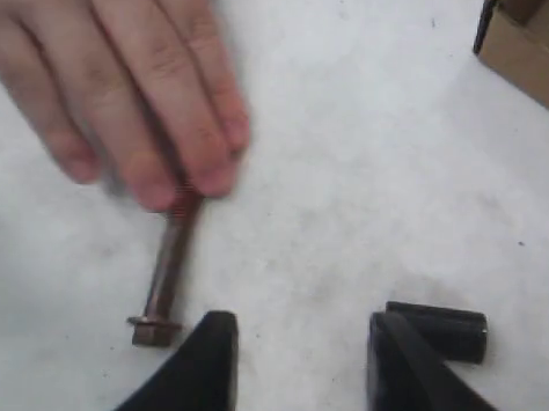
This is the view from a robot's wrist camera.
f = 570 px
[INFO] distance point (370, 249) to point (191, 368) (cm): 13
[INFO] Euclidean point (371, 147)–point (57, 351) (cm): 15
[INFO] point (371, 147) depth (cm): 23
